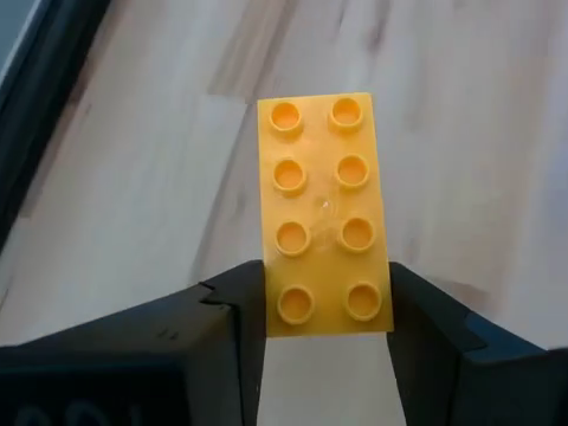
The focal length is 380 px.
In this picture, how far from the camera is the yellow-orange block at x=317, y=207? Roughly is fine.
96 mm.
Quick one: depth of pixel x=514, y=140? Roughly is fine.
170 mm.
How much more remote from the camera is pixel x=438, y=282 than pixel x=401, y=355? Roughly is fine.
75 mm.
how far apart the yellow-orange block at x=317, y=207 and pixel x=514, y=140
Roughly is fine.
123 mm.
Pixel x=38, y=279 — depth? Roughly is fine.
180 mm.
